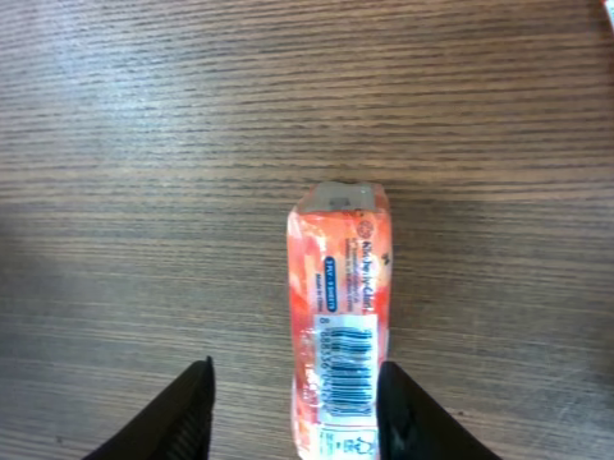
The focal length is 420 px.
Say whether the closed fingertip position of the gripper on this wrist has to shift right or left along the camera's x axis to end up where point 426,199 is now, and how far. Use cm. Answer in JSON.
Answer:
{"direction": "right", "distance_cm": 4.5}

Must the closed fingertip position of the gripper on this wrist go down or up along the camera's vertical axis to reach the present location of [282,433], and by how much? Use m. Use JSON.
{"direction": "down", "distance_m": 0.056}

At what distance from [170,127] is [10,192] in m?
0.086

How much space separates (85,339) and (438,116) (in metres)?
0.181

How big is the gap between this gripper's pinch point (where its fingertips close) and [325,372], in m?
0.017

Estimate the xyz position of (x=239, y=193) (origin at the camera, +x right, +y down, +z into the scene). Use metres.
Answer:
(-0.026, -0.014, 0.159)

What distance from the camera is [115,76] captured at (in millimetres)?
157

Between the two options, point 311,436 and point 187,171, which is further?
point 187,171

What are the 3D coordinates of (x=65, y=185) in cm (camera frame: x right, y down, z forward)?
(-10.3, -1.9, 17.4)

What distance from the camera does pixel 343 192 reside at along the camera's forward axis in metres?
0.120

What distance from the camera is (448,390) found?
6.39 inches

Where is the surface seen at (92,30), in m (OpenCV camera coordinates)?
(-0.082, -0.076, 0.154)

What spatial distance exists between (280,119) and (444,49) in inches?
2.31

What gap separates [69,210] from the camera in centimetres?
17.6

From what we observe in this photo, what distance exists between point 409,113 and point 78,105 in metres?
0.129

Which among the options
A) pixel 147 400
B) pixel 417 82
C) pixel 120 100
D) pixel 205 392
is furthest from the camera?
pixel 147 400

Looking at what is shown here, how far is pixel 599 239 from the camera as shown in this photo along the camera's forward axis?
139 mm

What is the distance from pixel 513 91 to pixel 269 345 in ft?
0.425

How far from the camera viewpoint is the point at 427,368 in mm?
162

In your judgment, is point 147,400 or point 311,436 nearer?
point 311,436

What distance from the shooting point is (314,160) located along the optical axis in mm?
150

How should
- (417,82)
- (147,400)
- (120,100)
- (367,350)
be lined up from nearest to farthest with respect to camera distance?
1. (367,350)
2. (417,82)
3. (120,100)
4. (147,400)

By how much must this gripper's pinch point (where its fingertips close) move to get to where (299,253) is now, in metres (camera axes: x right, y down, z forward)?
(0.001, -0.029, 0.006)

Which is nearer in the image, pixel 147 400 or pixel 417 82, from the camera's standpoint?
pixel 417 82

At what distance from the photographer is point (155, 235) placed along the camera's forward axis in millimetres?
171

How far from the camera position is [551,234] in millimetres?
141
